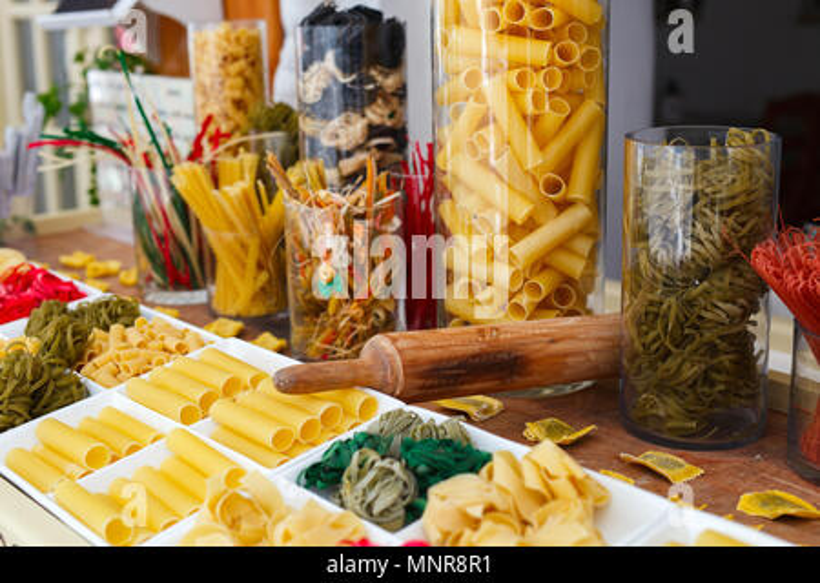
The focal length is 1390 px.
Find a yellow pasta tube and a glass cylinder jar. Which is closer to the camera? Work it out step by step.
Yellow pasta tube: at (498, 46), depth ≈ 120.3 cm
Glass cylinder jar: at (695, 285), depth ≈ 108.8 cm
Comparison: 108.8 < 120.3
Answer: glass cylinder jar
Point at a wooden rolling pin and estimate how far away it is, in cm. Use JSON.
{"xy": [471, 359], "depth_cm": 117.8}
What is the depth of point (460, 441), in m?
1.052
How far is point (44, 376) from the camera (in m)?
1.190
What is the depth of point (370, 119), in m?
1.386
